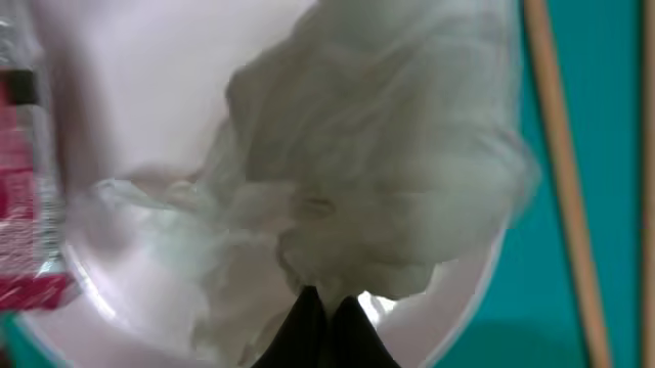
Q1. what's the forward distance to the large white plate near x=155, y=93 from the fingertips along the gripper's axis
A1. about 5.8 cm

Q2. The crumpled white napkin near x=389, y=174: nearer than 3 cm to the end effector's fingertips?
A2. no

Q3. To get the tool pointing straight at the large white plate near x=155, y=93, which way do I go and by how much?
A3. left: 6.5 cm / up: 4.8 cm

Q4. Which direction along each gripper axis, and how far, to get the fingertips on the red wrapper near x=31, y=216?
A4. left: 9.6 cm / up: 1.6 cm / forward: 2.1 cm

